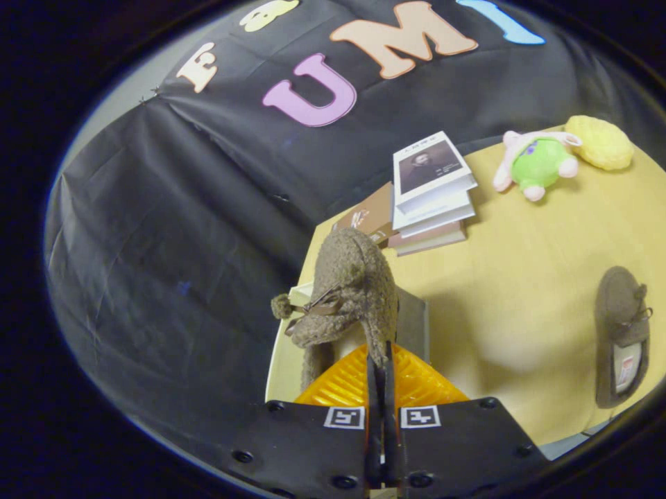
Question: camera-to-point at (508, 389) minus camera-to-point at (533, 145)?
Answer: -2.4 inches

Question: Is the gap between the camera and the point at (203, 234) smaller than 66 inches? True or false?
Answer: true

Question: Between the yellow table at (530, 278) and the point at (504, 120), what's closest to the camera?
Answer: the yellow table at (530, 278)

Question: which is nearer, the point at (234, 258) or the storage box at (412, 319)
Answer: the storage box at (412, 319)

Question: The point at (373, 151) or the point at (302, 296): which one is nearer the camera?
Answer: the point at (302, 296)

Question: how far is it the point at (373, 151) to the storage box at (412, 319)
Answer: 27.3 inches

